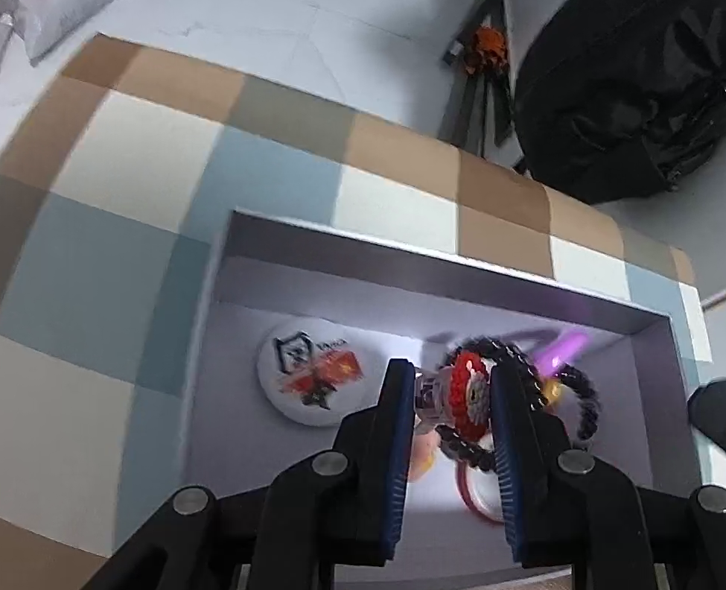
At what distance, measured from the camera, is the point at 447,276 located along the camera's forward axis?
0.473 ft

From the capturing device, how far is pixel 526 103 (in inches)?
19.37

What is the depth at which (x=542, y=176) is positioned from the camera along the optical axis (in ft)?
1.60

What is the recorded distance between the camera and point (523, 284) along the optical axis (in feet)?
0.48

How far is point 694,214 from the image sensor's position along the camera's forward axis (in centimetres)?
39.8

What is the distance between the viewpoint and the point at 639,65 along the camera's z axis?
0.33 m

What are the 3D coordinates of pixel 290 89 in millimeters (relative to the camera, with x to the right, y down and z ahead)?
(-42, -107, 225)

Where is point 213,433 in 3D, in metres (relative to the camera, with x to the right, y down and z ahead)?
(-0.053, 0.047, 0.149)

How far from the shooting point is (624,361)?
186mm

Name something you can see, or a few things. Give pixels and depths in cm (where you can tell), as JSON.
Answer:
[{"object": "black backpack", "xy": [674, 55], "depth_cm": 29.3}, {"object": "purple bangle", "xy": [563, 349]}, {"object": "round white badge", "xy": [311, 372], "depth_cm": 16.5}, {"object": "red round ornament", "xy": [470, 390], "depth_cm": 11.2}, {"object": "grey open box", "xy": [663, 398], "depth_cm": 16.0}]

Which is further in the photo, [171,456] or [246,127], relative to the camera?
[246,127]

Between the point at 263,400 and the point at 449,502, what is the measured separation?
81 mm

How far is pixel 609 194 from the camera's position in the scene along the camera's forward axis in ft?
1.41

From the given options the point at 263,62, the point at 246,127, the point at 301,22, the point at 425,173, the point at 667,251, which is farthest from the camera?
the point at 301,22

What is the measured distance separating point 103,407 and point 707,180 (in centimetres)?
54.5

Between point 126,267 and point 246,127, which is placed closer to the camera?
point 126,267

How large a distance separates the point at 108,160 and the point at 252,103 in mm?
78

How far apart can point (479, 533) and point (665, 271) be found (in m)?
0.23
